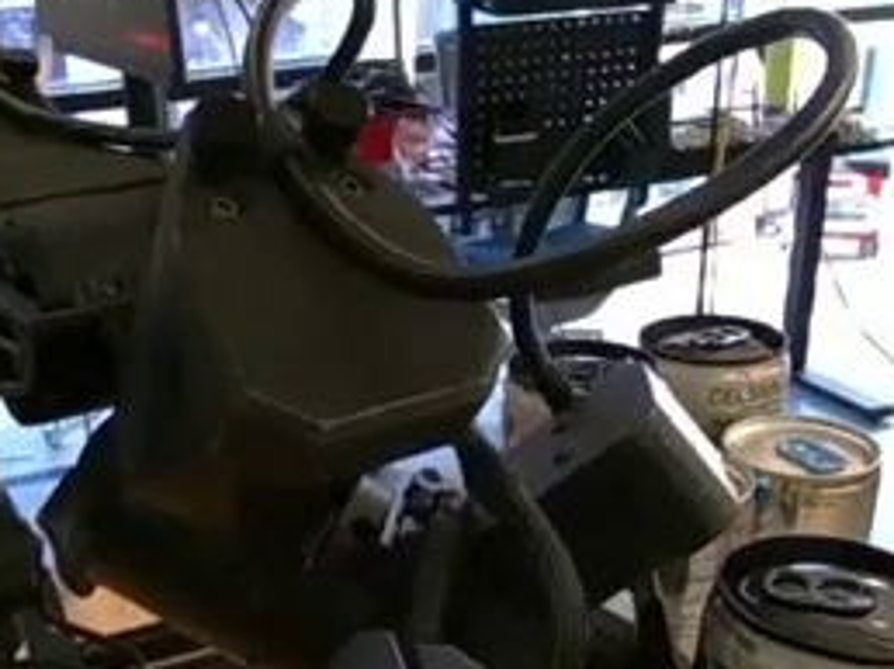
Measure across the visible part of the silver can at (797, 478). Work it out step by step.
Physical span ≈ 4.0 cm
Edge pixels: (753, 478), (878, 478)
Span in the image = 878 - 753 = 125 px
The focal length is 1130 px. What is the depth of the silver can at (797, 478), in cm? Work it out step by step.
Distance from the camera = focal length × physical span / span in the image = 1130 × 4.0 / 125 = 36.2 cm
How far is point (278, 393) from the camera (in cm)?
19.7
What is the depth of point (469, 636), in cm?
26.7
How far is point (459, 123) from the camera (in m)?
2.306
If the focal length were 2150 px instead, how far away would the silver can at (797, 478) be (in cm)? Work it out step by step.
Distance from the camera = focal length × physical span / span in the image = 2150 × 4.0 / 125 = 68.8 cm
